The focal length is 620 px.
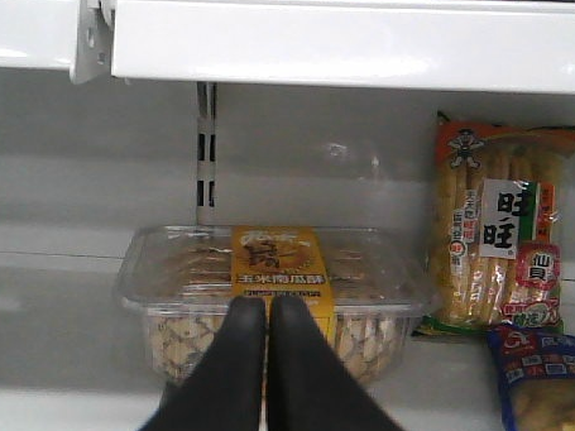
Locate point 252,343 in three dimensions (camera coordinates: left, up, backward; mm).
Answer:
(5, -20, -96)

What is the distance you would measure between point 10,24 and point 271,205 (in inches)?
16.43

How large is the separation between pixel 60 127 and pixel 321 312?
0.34 m

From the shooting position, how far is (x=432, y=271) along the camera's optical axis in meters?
0.60

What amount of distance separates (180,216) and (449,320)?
28.5 cm

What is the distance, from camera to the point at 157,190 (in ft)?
2.09

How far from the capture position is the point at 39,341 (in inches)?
21.90

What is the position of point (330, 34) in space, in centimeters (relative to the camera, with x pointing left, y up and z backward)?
(-1.5, 6.5, -22.1)

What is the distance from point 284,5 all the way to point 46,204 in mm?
495

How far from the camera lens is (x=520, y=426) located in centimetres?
43.6

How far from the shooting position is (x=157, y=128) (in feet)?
2.01

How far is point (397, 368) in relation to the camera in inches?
21.09

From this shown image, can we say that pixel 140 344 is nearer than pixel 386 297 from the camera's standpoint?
No

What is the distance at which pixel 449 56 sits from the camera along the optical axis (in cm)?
22.3

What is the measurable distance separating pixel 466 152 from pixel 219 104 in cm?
24.0

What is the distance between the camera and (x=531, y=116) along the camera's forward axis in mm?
599

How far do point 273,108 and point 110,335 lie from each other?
264mm

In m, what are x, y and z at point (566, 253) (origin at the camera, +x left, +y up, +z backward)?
(-0.286, -0.038, -0.654)

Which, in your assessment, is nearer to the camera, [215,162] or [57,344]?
[57,344]

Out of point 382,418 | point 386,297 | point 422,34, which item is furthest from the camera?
point 386,297

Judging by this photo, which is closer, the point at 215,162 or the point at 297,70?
the point at 297,70

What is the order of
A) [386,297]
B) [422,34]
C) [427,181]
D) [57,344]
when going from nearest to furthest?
[422,34]
[386,297]
[57,344]
[427,181]

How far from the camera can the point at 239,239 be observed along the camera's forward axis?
537mm
